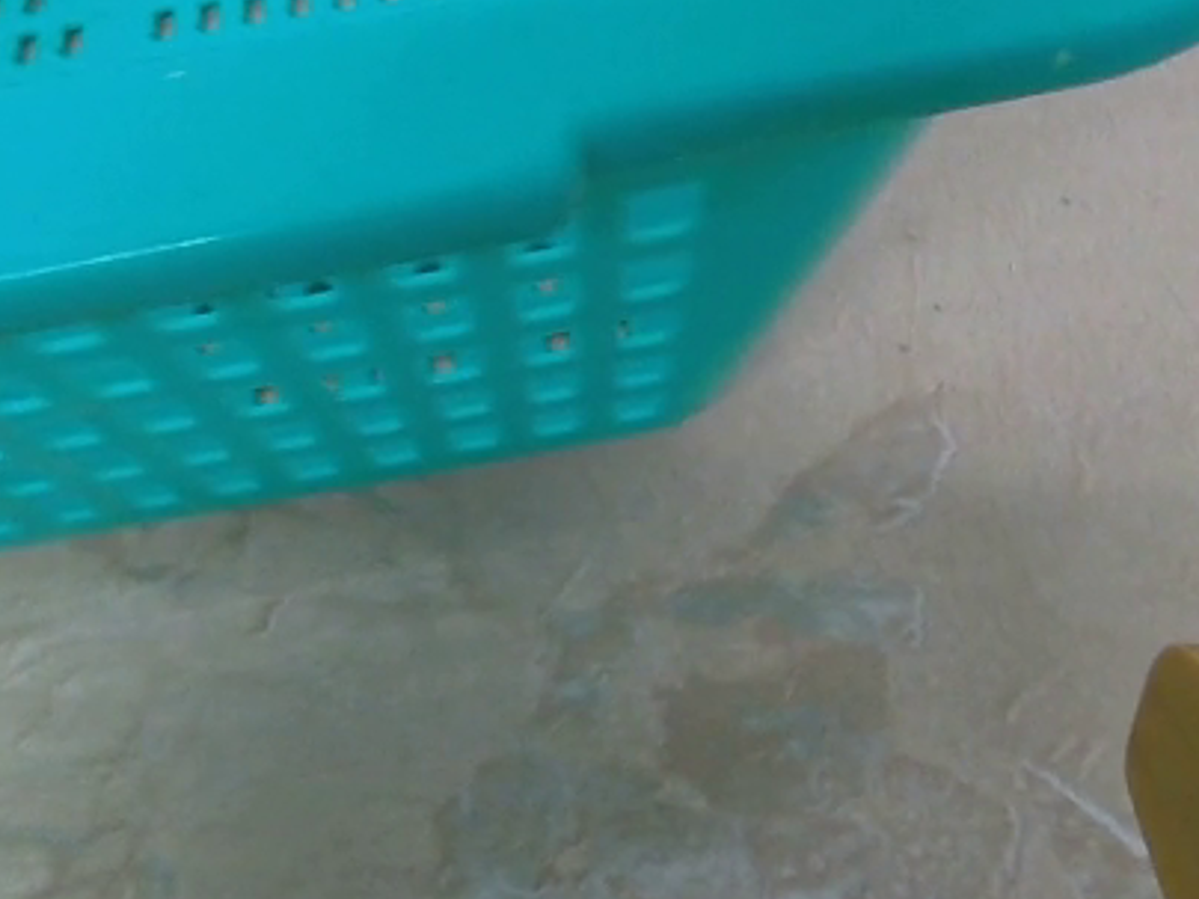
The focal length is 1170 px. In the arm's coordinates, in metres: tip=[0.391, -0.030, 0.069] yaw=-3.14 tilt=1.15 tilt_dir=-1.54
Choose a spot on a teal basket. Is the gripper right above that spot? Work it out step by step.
Teal basket: pixel (319, 75)
Spot straight below the gripper: (572, 864)
Gap right in the picture ≈ -0.009 m
Gap up in the picture ≈ 0.018 m
Picture right, in the arm's axes = (cos(yaw), sin(yaw)) = (cos(-3.14), sin(-3.14)) = (-1.000, -0.002)
Picture up, in the arm's axes = (-sin(yaw), cos(yaw)) = (0.002, -1.000)
Move = gap right × picture right + gap up × picture up = -0.009 × (-1.000, -0.002) + 0.018 × (0.002, -1.000) = (0.009, -0.018) m
New position = tip + move = (0.391, -0.030) + (0.009, -0.018) = (0.400, -0.048) m
Length of the move = √(0.009² + (-0.018)²) = 0.02012 m
Lined up (within 0.02 m)? 0.02012 ≥ 0.02, so no
